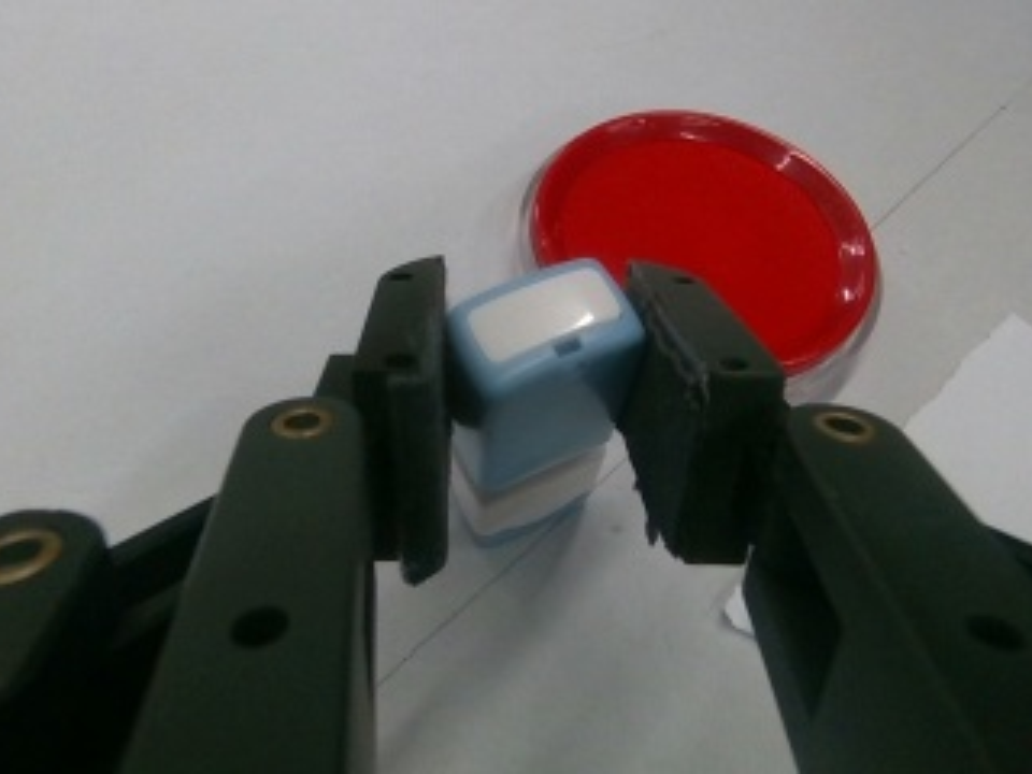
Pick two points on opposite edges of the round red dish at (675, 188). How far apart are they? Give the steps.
Physical size ≈ 7.4 cm
Opposite edges: (557, 154), (872, 296)
Size in the image = √((872 - 557)² + (296 - 154)²) = 346 px
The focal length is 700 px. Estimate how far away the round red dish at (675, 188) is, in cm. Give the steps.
Depth = focal length · physical size / size in the image = 700 · 7.4 / 346 = 15.0 cm
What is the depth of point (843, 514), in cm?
6.2
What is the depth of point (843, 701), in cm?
6.0
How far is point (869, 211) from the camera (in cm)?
17.9
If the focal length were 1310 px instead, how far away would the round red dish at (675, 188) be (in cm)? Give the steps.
Depth = focal length · physical size / size in the image = 1310 · 7.4 / 346 = 28.0 cm
